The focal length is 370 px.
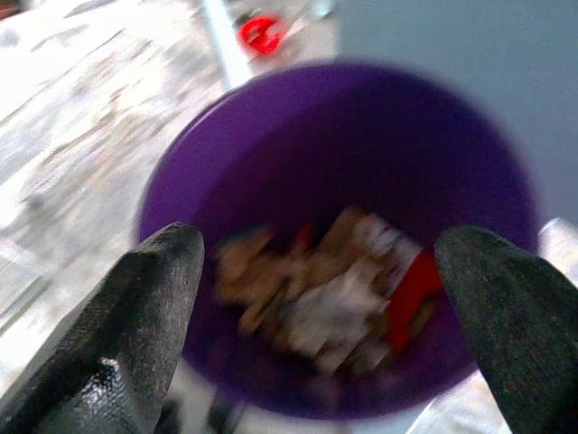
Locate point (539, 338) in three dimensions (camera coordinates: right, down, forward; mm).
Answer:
(44, 21, 65)

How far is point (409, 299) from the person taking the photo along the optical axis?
40.3cm

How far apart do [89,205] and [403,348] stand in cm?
102.7

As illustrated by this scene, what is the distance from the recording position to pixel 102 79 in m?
1.36

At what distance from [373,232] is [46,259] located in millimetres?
1003

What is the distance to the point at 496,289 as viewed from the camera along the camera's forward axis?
77 mm

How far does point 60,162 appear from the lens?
121.5 cm

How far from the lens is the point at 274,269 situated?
16.70 inches

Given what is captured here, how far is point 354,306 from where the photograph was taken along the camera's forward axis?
39.9 centimetres

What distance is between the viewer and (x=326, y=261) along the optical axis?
1.467ft

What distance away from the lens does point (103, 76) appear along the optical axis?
53.90 inches

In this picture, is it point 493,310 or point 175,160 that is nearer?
point 493,310

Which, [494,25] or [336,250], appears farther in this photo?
[336,250]

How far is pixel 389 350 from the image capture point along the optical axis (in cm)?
38.7

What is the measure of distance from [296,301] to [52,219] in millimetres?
1017

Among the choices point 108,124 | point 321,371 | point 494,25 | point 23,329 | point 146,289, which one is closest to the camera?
point 146,289

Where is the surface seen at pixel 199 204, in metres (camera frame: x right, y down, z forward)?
(-0.082, -0.011, 0.335)

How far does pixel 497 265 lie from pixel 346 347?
343mm

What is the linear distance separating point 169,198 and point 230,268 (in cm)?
11.5

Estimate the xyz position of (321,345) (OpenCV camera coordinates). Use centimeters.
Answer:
(3.5, 13.7, 39.2)

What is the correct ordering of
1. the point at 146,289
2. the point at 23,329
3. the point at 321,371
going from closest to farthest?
1. the point at 146,289
2. the point at 321,371
3. the point at 23,329

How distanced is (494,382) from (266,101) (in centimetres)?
28.8

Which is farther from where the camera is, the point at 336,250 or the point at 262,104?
the point at 336,250
